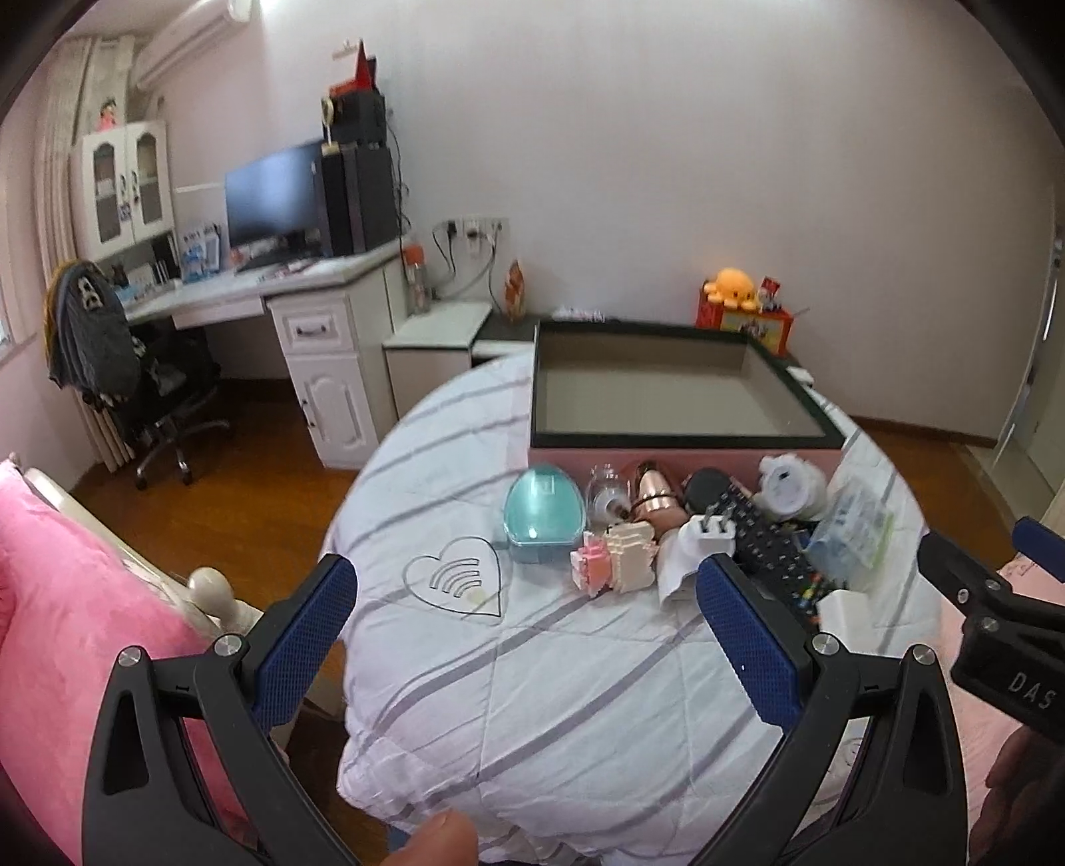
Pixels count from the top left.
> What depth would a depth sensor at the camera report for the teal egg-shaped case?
10.5 inches
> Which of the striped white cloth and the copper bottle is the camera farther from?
the copper bottle
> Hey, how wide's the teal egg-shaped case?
2.1 inches
